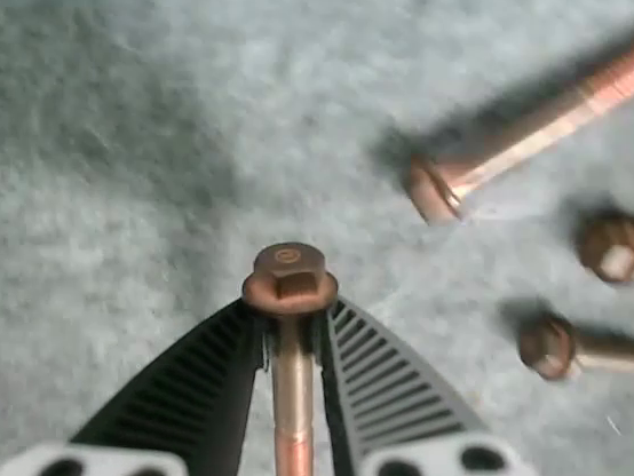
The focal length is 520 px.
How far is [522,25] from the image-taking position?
0.120 m

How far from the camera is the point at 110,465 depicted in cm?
7.3

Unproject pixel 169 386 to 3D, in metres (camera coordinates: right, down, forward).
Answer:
(-0.027, 0.027, 0.095)

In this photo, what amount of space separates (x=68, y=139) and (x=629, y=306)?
0.560 feet

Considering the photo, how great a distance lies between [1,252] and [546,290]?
0.163 meters

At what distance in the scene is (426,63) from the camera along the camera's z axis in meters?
0.124

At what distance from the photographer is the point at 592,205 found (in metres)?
0.145

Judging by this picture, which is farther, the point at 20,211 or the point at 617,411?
the point at 617,411

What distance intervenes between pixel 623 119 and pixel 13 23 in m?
0.150

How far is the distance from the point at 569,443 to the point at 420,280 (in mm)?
97

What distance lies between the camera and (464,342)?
171 millimetres

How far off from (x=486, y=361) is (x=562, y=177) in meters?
0.067

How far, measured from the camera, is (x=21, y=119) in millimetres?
130

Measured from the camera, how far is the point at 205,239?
14.9cm

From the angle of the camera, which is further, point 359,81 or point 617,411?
point 617,411

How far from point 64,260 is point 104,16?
0.072 metres

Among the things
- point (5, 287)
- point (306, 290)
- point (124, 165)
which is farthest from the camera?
point (5, 287)

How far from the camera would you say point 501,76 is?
0.126 meters

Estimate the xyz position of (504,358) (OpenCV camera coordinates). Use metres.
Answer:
(0.062, 0.040, 0.175)

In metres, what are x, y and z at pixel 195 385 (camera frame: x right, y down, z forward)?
(-0.023, 0.027, 0.096)

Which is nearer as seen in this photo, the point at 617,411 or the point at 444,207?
the point at 444,207

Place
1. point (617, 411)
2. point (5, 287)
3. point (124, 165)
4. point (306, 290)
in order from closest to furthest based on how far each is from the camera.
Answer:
point (306, 290)
point (124, 165)
point (5, 287)
point (617, 411)

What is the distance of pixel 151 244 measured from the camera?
15.0cm
